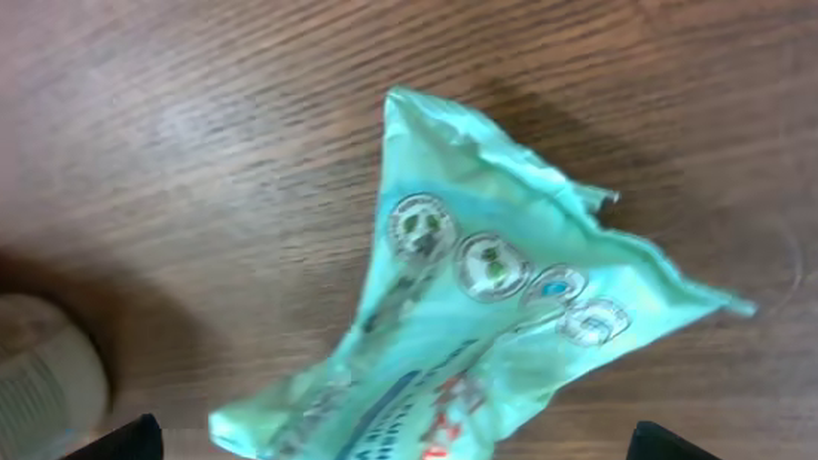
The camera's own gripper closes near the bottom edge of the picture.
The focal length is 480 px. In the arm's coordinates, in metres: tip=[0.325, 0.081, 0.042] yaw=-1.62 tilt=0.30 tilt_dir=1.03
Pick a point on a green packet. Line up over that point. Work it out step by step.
Green packet: pixel (515, 295)
Going straight down, the gripper lands at: (444, 330)
Error right in the image ≈ 0.021 m
Error up in the image ≈ 0.028 m
Image right, in the arm's axes = (cos(yaw), sin(yaw)) = (cos(-1.62), sin(-1.62)) = (-0.049, -0.999)
Image up, in the arm's axes = (-sin(yaw), cos(yaw)) = (0.999, -0.049)
Move = error right × image right + error up × image up = 0.021 × (-0.049, -0.999) + 0.028 × (0.999, -0.049) = (0.027, -0.022) m
New position = tip + move = (0.325, 0.081) + (0.027, -0.022) = (0.352, 0.059) m
Length of the move = √(0.027² + (-0.022)²) = 0.035 m
Lined up before moving (within 0.02 m)? 0.035 ≥ 0.02, so no
